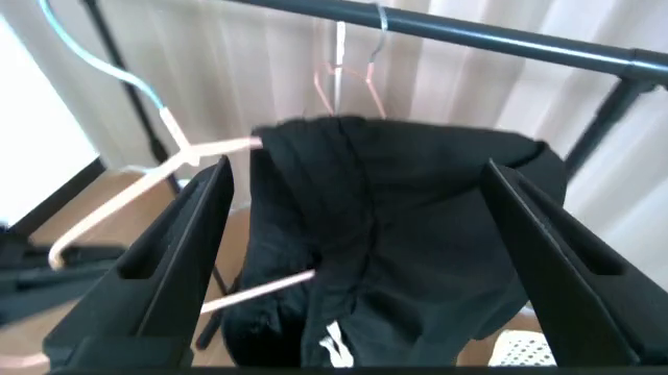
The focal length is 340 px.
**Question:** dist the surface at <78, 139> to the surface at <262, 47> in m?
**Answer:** 1.304

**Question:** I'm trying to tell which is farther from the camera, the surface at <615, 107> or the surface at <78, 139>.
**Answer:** surface at <78, 139>

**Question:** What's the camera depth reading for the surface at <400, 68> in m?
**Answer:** 0.846

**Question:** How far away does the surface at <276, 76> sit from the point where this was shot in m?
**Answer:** 0.991

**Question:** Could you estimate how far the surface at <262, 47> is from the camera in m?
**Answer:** 0.954

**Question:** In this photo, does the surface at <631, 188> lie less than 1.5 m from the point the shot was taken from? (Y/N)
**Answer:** Y.

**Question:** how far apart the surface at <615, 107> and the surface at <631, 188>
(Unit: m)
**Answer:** 0.703

